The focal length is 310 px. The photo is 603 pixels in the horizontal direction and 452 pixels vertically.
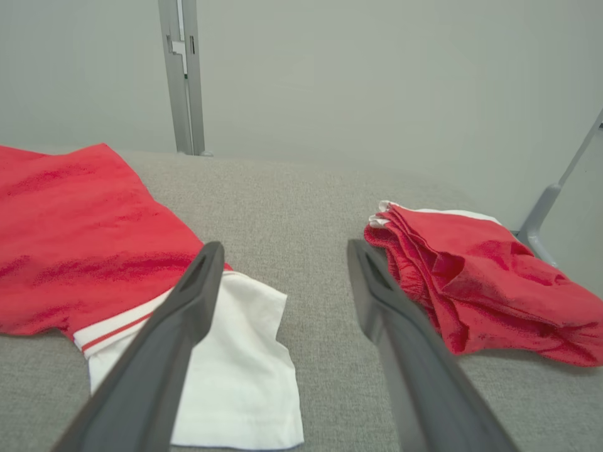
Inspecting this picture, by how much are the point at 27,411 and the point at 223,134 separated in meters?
0.71

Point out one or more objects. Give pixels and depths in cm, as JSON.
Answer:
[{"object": "garment", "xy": [16, 238], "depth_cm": 23.3}]

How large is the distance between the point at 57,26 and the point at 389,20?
713 millimetres

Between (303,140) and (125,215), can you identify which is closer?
(125,215)

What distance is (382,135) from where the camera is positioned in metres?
0.79

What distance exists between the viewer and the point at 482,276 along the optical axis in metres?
0.21

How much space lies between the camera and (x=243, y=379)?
193 millimetres

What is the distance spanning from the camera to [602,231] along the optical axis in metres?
1.30

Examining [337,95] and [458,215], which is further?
[337,95]

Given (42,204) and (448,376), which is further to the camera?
(42,204)

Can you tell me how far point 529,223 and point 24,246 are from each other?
44.81 inches

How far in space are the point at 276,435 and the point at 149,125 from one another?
0.77 m

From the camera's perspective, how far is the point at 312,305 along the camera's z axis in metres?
0.25

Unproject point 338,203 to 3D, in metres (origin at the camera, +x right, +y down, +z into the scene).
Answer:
(0.045, -0.027, 0.386)

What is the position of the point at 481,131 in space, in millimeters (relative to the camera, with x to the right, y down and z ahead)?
(437, -230, 791)

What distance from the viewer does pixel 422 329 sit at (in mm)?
75

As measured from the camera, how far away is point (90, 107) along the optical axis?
713mm

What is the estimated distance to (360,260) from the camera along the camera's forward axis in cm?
9.7
